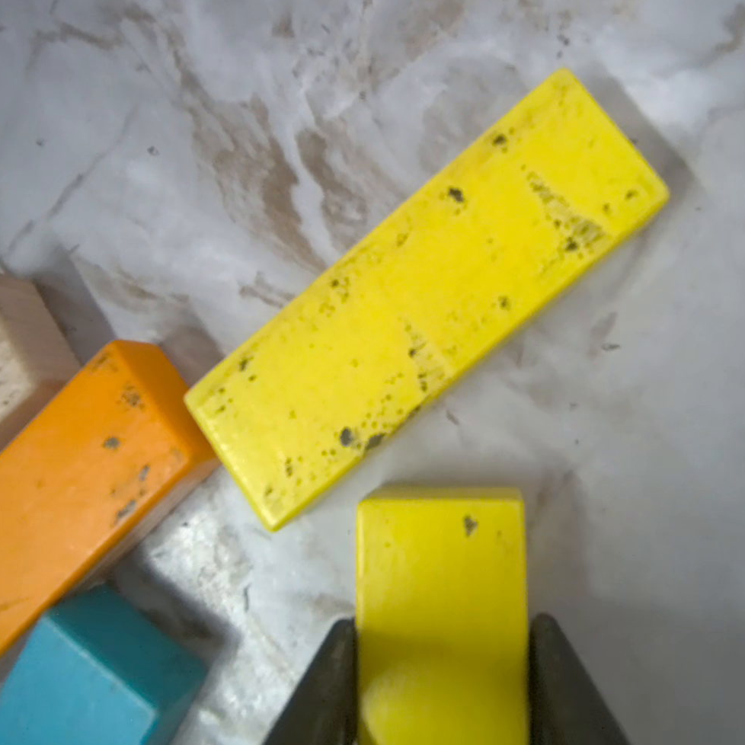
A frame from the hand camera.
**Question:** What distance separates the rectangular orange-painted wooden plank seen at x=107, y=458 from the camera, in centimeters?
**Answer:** Its depth is about 9.5 cm.

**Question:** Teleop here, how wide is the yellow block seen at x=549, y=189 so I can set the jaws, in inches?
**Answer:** Maybe 1.1 in.

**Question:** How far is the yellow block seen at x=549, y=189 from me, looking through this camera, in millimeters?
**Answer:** About 87 mm.

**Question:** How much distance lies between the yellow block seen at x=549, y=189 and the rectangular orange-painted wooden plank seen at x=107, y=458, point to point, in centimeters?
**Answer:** They're about 9.2 cm apart.

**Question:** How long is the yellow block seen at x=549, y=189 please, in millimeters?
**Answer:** Around 87 mm long.

